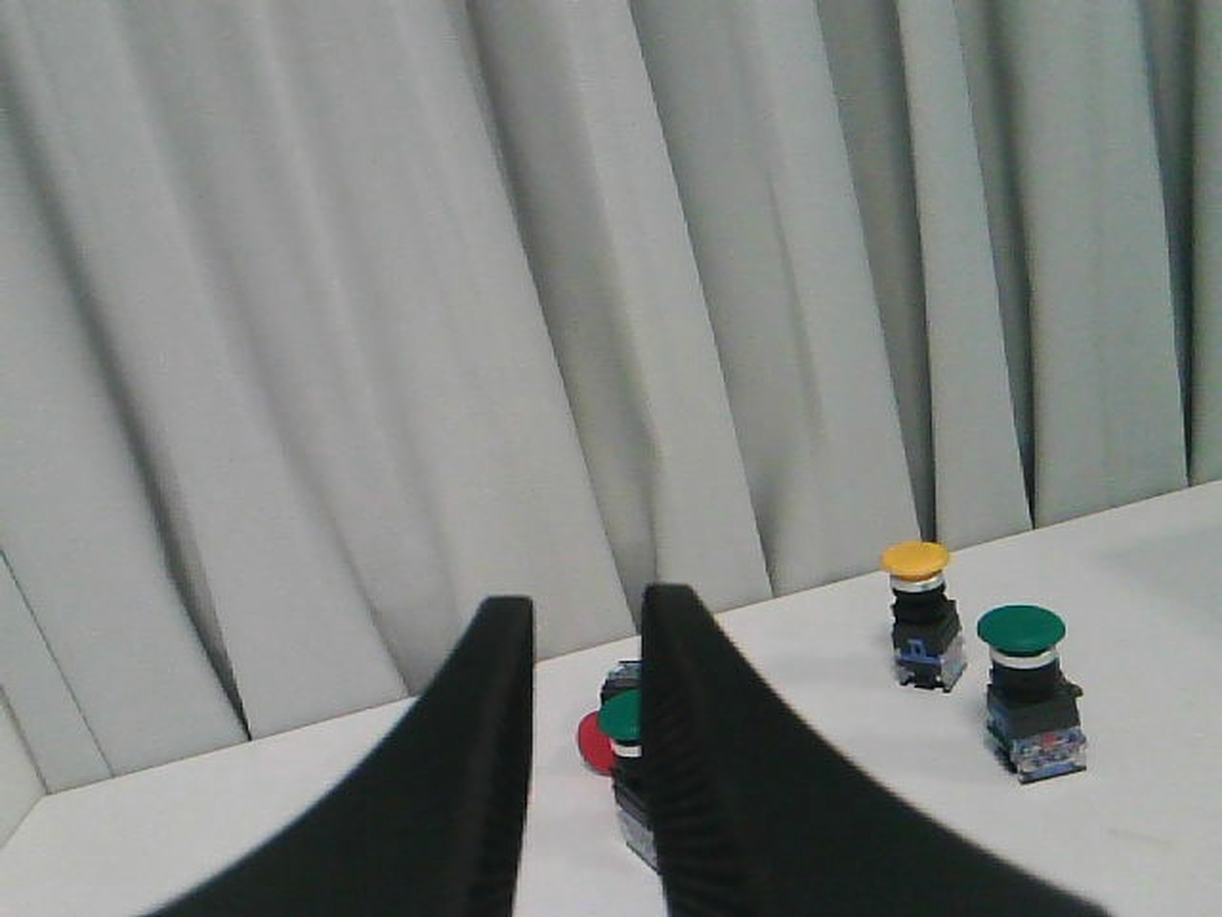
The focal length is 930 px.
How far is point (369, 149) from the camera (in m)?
0.574
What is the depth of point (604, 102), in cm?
57.6
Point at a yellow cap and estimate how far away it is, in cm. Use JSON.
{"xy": [913, 562], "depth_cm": 53.0}
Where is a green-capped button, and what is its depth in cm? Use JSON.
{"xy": [1012, 629], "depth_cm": 44.4}
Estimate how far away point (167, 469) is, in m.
0.614
